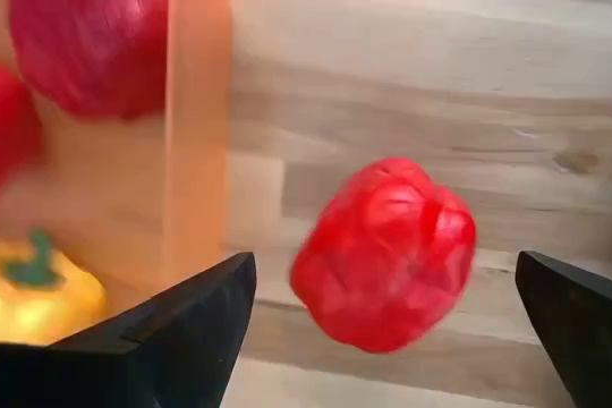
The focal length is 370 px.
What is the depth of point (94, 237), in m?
0.227
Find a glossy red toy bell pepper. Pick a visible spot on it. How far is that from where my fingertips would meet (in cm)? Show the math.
Where the fingertips would meet: at (394, 268), depth ≈ 10.9 cm
Glossy red toy bell pepper: at (384, 254), depth ≈ 14.2 cm
Forward = object depth - fingertip depth = 14.2 - 10.9 = 3.3 cm
Right of the fingertips ≈ -0.1 cm
Down from the fingertips ≈ 0.0 cm
Straight-line distance = √(forward² + right² + down²) = √(3.3² + (-0.1)² + 0.0²) = 3.3 cm
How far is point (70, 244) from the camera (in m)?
0.229
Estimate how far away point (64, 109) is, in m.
0.166
